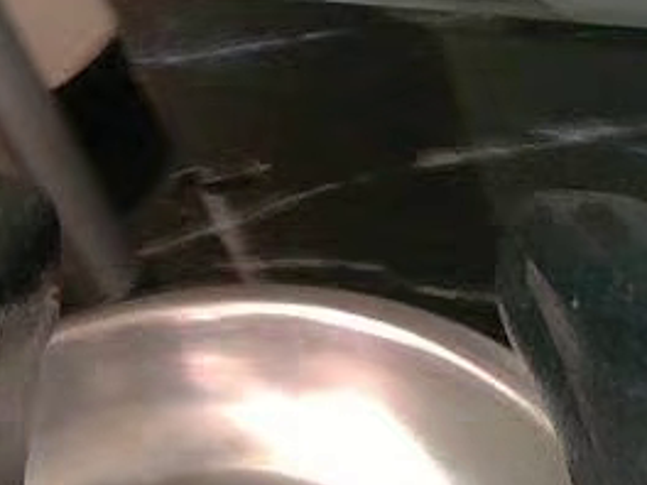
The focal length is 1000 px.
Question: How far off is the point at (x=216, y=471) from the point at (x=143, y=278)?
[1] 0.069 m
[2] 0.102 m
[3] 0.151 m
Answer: [2] 0.102 m

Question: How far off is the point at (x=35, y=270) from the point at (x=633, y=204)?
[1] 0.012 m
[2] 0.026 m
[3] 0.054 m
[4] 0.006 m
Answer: [3] 0.054 m

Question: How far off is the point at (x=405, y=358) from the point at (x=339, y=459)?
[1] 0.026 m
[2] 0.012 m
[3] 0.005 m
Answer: [1] 0.026 m

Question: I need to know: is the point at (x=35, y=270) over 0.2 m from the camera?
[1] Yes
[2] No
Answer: [2] No

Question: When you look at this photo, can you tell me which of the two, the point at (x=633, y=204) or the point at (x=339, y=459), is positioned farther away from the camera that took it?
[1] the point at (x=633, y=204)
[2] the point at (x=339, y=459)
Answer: [2] the point at (x=339, y=459)

